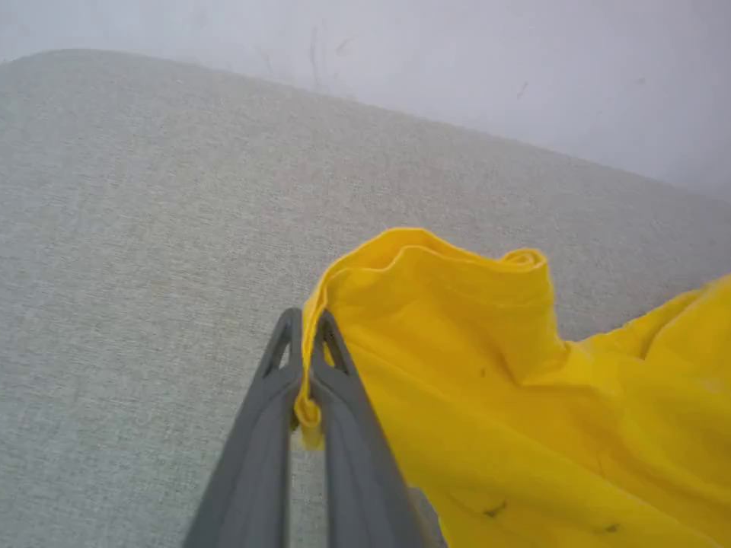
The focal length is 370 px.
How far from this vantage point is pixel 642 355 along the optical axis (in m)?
0.214

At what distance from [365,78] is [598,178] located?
0.295 meters

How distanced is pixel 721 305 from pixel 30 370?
35.6cm

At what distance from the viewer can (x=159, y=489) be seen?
0.454 ft

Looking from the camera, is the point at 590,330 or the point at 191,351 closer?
the point at 191,351

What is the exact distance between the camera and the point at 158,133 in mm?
255

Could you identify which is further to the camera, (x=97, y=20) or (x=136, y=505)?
(x=97, y=20)

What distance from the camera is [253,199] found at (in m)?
0.232

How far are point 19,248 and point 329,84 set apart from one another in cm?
41.8

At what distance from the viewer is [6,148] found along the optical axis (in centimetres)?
22.1

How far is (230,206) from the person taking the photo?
0.735 ft

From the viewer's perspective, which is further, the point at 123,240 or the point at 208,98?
the point at 208,98

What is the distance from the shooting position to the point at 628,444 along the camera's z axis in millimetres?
169

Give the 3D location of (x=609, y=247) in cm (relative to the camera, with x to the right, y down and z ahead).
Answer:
(17.1, -1.9, 28.6)

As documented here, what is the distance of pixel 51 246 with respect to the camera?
182 mm

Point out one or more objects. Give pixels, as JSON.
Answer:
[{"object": "yellow hem", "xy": [306, 381]}]

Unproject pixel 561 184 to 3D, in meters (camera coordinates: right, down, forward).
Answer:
(0.164, -0.076, 0.336)

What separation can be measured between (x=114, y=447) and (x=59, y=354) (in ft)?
0.170
